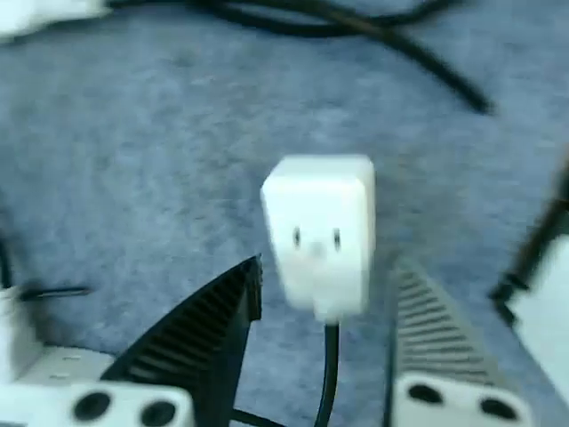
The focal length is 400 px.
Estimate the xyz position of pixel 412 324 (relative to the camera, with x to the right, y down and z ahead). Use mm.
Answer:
(31, 27, 98)

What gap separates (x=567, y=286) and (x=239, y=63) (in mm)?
146

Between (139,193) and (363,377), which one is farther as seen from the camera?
(363,377)

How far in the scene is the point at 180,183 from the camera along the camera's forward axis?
0.498 ft

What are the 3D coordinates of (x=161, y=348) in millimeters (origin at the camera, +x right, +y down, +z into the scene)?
(-28, 30, 91)

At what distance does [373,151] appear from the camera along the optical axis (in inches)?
5.62

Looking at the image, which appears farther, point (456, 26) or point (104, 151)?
point (104, 151)

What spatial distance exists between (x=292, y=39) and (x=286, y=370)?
0.147m

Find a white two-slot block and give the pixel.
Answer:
(319, 231)

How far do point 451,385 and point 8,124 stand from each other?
0.525 feet

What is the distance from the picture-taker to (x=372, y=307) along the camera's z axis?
0.570 feet

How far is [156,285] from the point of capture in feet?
0.574

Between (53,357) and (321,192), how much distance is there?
154 millimetres

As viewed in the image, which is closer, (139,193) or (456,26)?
(456,26)

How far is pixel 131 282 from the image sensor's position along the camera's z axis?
0.175 m

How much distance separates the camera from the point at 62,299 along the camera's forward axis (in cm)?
18.2

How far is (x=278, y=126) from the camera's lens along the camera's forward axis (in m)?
0.140

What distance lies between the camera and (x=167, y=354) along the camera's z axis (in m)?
0.089
